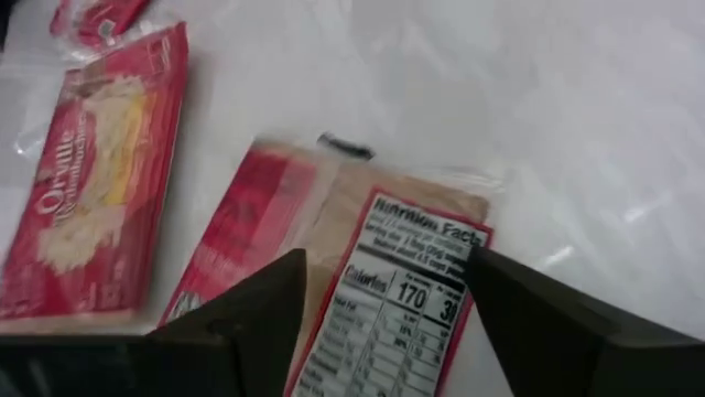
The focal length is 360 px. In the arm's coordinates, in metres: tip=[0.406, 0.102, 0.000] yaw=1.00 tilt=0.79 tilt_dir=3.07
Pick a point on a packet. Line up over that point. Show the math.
Packet: at (116, 84)
Where the gripper would land: (396, 263)
Error right in the picture ≈ -0.143 m
Error up in the picture ≈ 0.099 m
Picture right, in the arm's axes = (cos(yaw), sin(yaw)) = (cos(1.00), sin(1.00)) = (0.540, 0.841)
Picture up, in the arm's axes = (-sin(yaw), cos(yaw)) = (-0.841, 0.540)
Move = error right × picture right + error up × picture up = -0.143 × (0.540, 0.841) + 0.099 × (-0.841, 0.540) = (-0.160, -0.067) m
Target = tip + move = (0.406, 0.102) + (-0.160, -0.067) = (0.246, 0.035) m
Distance to move = √((-0.160)² + (-0.067)²) = 0.173 m
Lined up before moving (within 0.02 m)? 0.173 ≥ 0.02, so no
